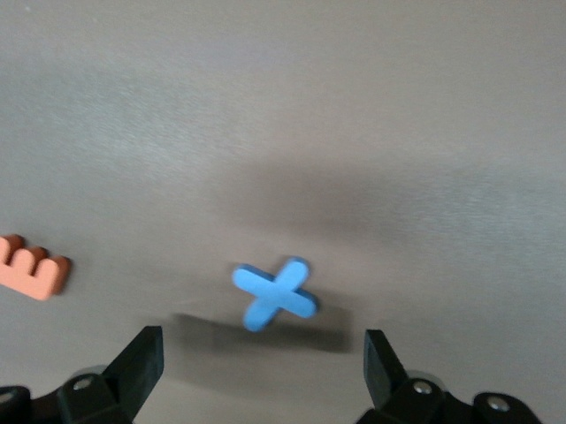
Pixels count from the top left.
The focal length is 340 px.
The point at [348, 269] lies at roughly 15.6 centimeters from the camera.
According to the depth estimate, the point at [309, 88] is 14.5 centimeters from the camera.
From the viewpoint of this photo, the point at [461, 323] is 15.9 centimeters away.
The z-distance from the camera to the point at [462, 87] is 14.4 centimeters.
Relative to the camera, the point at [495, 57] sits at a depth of 14.2 centimeters.
